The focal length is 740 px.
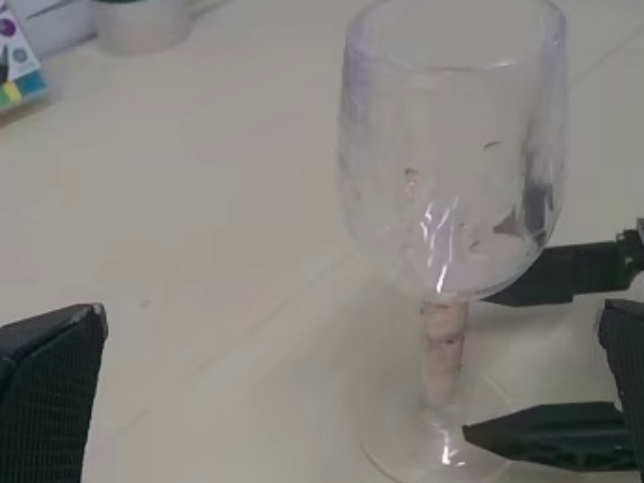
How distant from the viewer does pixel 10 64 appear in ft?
1.805

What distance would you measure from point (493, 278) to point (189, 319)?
0.578 ft

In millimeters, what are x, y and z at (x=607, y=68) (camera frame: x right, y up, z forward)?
(208, 127, 547)

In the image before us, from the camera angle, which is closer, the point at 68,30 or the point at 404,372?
the point at 404,372

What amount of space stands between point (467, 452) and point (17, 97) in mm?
435

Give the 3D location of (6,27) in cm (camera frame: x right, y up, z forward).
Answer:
(-23.5, 16.1, 54.9)

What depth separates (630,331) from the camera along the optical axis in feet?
0.316

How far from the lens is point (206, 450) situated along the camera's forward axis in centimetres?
30.1

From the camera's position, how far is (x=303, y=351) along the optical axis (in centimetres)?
33.6

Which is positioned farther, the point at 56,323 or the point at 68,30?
the point at 68,30

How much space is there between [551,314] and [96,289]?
0.738ft

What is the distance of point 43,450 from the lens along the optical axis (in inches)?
3.07

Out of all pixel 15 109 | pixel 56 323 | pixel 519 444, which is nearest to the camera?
pixel 56 323

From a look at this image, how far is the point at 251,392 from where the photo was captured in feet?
1.052

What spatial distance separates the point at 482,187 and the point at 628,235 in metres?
0.140

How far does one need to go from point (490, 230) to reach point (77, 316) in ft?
0.476

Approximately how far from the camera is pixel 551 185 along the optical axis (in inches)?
8.57

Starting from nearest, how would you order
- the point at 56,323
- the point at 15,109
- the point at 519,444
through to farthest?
1. the point at 56,323
2. the point at 519,444
3. the point at 15,109

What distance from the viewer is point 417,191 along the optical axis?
20.9 centimetres

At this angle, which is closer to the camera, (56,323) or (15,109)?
(56,323)

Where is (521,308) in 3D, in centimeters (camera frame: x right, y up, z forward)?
(9.3, -3.1, 34.6)

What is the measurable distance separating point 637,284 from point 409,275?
0.157 metres

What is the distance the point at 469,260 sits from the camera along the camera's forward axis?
0.220 m
